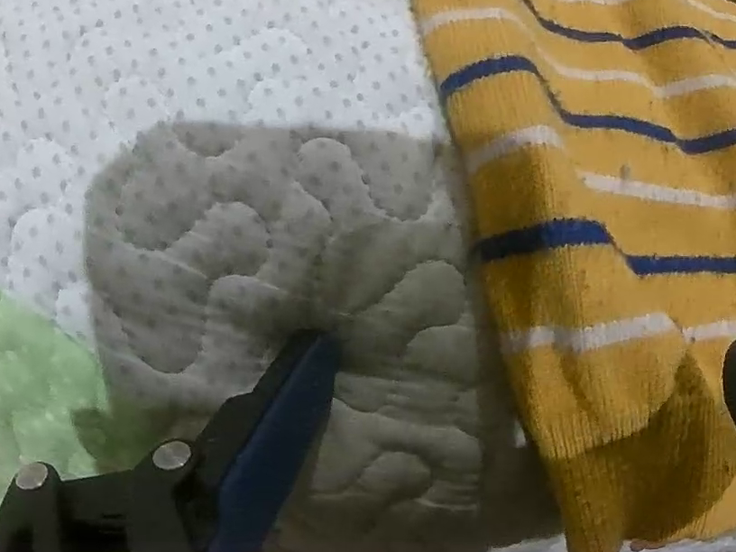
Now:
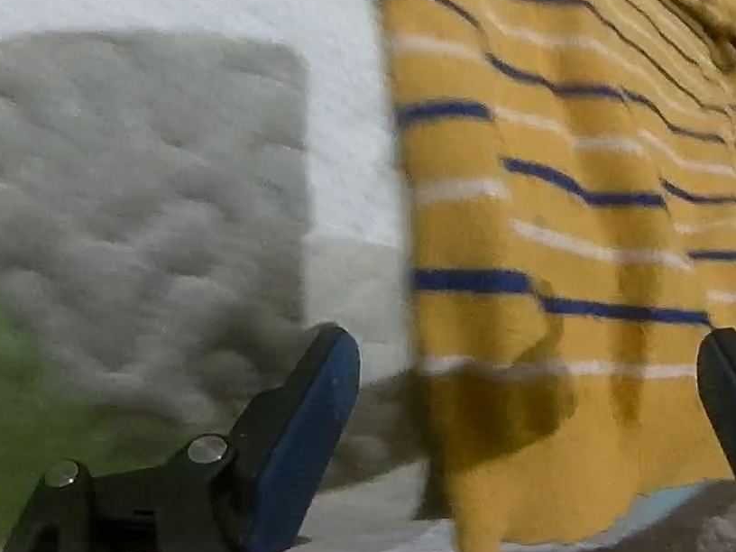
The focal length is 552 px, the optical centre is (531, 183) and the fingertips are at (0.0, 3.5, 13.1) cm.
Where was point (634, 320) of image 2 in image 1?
out of view
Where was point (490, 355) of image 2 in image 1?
[569, 320]
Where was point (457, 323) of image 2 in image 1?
[528, 292]
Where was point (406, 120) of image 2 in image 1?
[445, 94]
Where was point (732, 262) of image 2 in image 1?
out of view
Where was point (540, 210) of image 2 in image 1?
[624, 163]
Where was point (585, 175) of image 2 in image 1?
[678, 122]
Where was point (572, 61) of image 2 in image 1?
[640, 12]
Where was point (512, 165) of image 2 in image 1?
[582, 120]
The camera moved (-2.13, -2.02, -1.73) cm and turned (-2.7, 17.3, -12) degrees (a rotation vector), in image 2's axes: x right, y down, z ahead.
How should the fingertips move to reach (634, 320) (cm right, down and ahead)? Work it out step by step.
Match in image 1: out of view, so can't triangulate
Depth ~ 18.7 cm
Right of the camera ~ 3.6 cm
Down from the camera ~ 4.8 cm
Offset = (right, down, depth) - fingertips = (3.6, 4.8, 18.7) - (0.0, 3.5, 13.1) = (3.6, 1.3, 5.6) cm
Between the fingers? no
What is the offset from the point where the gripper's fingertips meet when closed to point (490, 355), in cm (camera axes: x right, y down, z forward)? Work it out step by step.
Match in image 1: (569, 320)
Lens distortion: small
With the camera's turn undone = (569, 320) rotated by (2.7, -17.3, 12) degrees = (374, 284)
Parallax in x = 374 - 490 = -116 px
Pixels from centre = 374 - 531 = -157 px
Depth = (focal length * move right - pixels from centre * move ahead) / parallax = (552 * (-2.13) - (-157) * (-1.73)) / (-116) = (-1175.76 - 271.61) / (-116) = -1447.37 / (-116) = 12.5 cm
Right of the camera ~ -1.0 cm
Down from the camera ~ 4.1 cm
Offset = (right, down, depth) - fingertips = (-1.0, 4.1, 12.5) - (0.0, 3.5, 13.1) = (-1.0, 0.6, -0.6) cm
Between the fingers? yes
